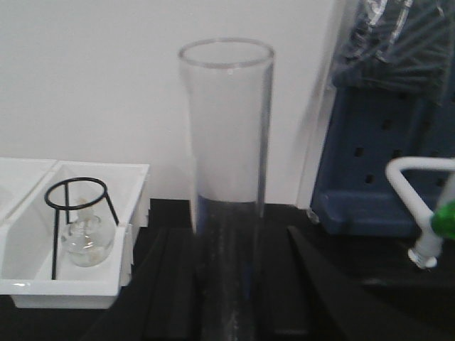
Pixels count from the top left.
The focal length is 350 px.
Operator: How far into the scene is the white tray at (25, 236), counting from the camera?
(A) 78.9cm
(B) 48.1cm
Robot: B
